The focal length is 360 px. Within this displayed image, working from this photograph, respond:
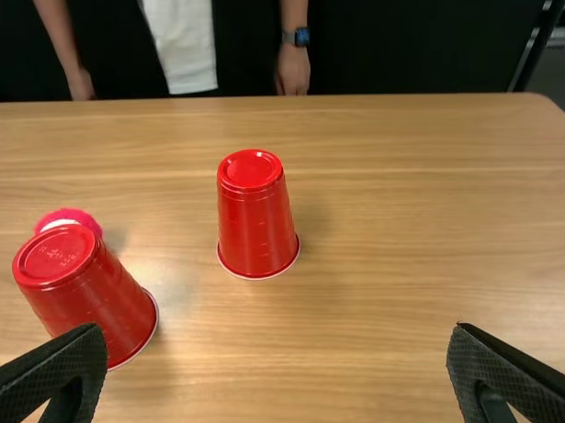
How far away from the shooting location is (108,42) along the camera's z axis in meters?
0.66

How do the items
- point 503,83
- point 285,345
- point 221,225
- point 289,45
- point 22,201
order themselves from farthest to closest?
point 503,83 → point 289,45 → point 22,201 → point 221,225 → point 285,345

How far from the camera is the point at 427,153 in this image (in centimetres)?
54.0

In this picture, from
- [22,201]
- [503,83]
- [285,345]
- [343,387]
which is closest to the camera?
[343,387]

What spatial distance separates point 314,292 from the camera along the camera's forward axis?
374mm

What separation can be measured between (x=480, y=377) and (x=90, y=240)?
27.7cm

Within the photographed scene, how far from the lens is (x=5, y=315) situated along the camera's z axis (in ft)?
1.18

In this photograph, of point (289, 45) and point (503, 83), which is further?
point (503, 83)

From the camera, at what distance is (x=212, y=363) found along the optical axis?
321mm

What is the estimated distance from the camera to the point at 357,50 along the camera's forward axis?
899 millimetres

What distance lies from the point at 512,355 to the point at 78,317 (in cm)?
29.3

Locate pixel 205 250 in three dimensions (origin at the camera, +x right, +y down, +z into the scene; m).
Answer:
(-0.090, 0.046, 0.417)

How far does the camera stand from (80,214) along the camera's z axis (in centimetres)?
38.7

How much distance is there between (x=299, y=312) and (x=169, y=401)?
0.464 feet

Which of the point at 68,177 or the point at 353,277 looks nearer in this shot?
the point at 353,277

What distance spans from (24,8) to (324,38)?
2.072ft

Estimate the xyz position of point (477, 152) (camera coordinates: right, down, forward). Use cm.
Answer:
(29.3, -8.9, 53.8)

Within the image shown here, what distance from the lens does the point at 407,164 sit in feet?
1.72

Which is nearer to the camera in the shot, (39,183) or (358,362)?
(358,362)

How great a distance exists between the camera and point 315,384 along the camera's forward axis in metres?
0.31

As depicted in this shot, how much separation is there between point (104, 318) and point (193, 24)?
21.65 inches

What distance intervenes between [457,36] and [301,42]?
462 millimetres

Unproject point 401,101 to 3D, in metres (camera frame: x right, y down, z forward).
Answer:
(0.217, -0.202, 0.656)
